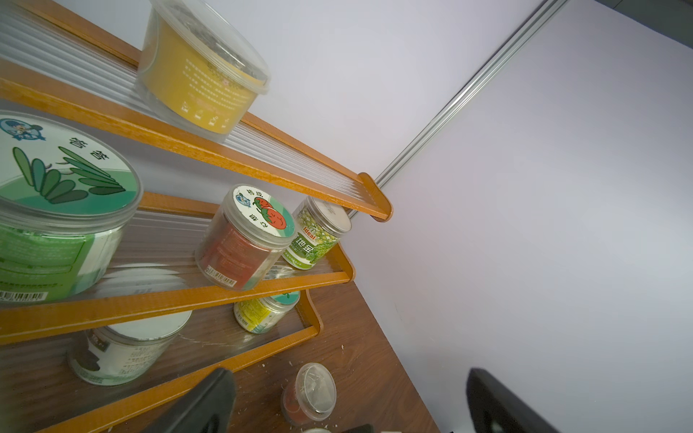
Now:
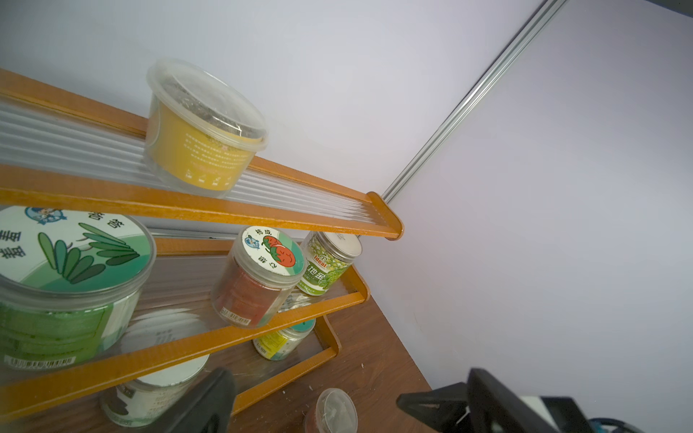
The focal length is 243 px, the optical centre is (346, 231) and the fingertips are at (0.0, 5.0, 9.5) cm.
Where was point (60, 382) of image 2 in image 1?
[29, 318]
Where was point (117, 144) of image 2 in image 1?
[107, 67]
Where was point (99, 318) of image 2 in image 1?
[77, 250]
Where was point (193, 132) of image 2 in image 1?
[194, 58]
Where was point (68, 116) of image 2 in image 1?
[51, 24]
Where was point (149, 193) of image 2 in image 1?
[142, 119]
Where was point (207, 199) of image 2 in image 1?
[202, 139]
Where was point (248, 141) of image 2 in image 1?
[251, 81]
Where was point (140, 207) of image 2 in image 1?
[132, 128]
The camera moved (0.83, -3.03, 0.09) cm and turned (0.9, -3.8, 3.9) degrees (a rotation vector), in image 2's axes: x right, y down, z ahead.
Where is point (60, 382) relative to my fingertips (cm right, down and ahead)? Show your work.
Match in image 1: (29, 318)
Lens distortion: small
Without the rotation = (29, 318) rotated by (-0.9, 3.8, -3.9) degrees = (73, 335)
Shift in y = 335 - 382 = -47 px
Pixels from centre = 335 - 231 = 104 px
Depth = (focal length × move down - pixels from centre × move ahead) / shift = (243 × (-3.03) - 104 × 0.09) / (-47) = (-736.29 - 9.36) / (-47) = -745.65 / (-47) = 15.9 cm
Right of the camera ≈ -18.8 cm
Down from the camera ≈ 9.2 cm
From the fingertips = (right, down, depth) - fingertips = (-18.8, 9.2, 15.9) - (0.0, 5.0, 9.5) = (-18.8, 4.2, 6.4) cm
Would the fingertips close on that exact spot? no
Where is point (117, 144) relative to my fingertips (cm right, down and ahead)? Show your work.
Match in image 1: (107, 67)
Lens distortion: small, but non-square pixels can throw off triangulation
Estimated depth ≈ 16.8 cm
Right of the camera ≈ -15.9 cm
Down from the camera ≈ -5.7 cm
From the fingertips = (right, down, depth) - fingertips = (-15.9, -5.7, 16.8) - (0.0, 5.0, 9.5) = (-15.9, -10.7, 7.3) cm
Would the fingertips close on that exact spot? no
